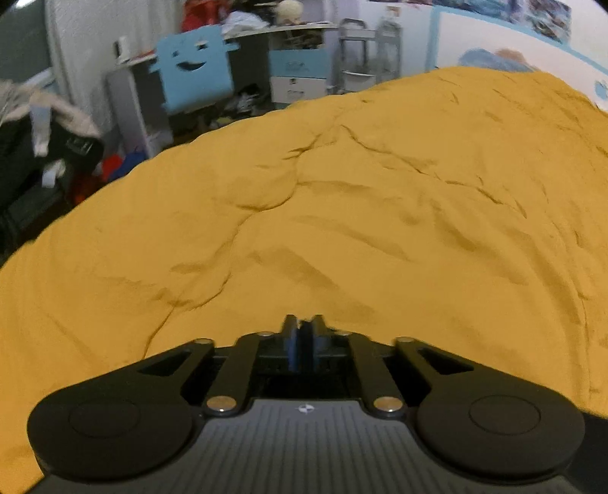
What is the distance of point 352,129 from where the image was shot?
1.183ft

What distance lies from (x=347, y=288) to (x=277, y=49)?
1.766m

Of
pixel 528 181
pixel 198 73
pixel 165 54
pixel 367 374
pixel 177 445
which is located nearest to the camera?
pixel 177 445

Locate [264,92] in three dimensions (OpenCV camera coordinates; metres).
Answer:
(-0.313, -1.253, 1.946)

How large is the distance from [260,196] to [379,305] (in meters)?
0.155

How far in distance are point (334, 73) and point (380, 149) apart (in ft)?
4.319

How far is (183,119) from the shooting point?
186.6 cm

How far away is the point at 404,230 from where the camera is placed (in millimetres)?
256

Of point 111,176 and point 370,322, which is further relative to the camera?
point 111,176

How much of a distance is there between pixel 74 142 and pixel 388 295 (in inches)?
63.51

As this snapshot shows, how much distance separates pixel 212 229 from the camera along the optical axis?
244mm

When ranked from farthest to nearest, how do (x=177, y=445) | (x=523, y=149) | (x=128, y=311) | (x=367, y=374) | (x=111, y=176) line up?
(x=111, y=176) → (x=523, y=149) → (x=128, y=311) → (x=367, y=374) → (x=177, y=445)

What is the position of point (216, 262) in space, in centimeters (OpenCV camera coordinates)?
(-7.2, 0.8, 22.5)

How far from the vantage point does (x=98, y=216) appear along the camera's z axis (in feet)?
0.756

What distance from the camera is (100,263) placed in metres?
0.199

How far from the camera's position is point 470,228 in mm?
257

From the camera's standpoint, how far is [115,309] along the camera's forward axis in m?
0.179

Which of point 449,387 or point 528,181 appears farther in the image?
point 528,181

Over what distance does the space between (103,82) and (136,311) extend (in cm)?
201.4

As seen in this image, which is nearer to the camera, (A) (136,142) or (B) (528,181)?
(B) (528,181)

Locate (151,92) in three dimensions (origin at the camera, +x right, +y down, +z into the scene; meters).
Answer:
(-0.913, -0.957, 1.314)

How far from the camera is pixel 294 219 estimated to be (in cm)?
26.3

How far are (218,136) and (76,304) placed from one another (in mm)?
256
